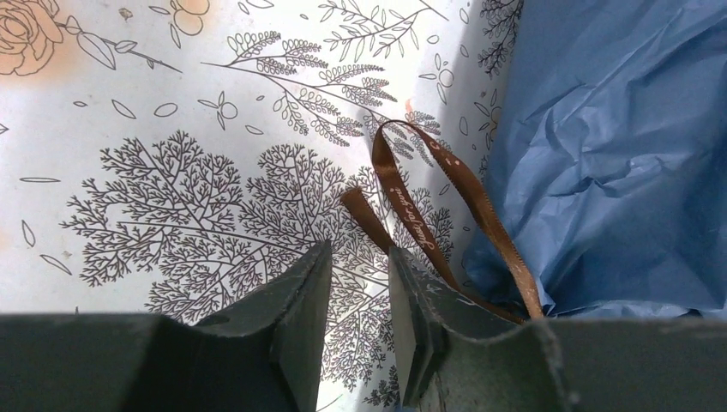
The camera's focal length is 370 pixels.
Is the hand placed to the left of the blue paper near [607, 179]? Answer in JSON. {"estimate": true}
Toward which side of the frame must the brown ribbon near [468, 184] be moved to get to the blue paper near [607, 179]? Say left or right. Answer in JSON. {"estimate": "right"}
